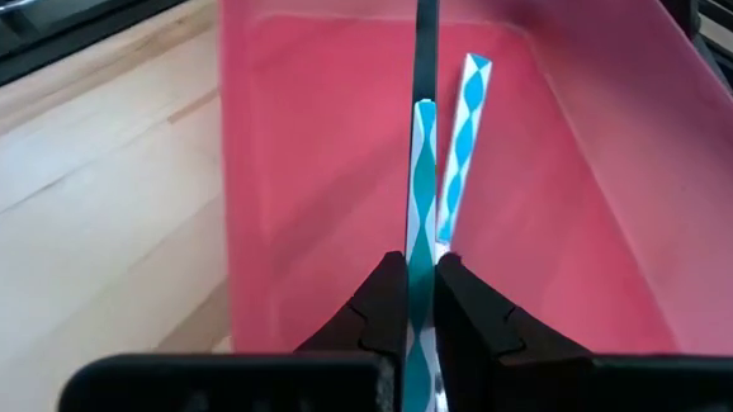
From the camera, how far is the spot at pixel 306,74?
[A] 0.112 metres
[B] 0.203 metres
B
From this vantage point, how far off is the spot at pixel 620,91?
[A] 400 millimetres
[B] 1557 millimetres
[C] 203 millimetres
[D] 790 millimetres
C
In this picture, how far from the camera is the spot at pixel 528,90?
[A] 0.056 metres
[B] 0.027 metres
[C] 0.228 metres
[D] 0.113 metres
C
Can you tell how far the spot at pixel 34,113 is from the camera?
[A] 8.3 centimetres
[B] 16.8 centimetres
B
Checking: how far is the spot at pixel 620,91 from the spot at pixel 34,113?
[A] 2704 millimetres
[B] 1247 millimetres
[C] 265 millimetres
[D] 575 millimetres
C
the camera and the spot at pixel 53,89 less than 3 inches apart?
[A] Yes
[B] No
B
